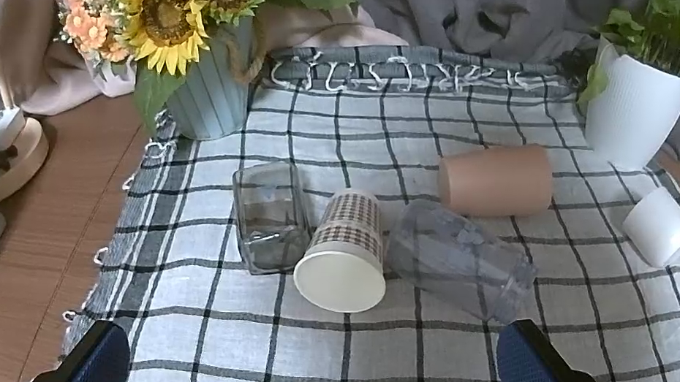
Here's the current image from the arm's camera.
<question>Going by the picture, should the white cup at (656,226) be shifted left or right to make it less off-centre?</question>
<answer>left</answer>
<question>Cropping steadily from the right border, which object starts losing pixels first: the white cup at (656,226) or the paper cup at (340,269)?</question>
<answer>the white cup</answer>
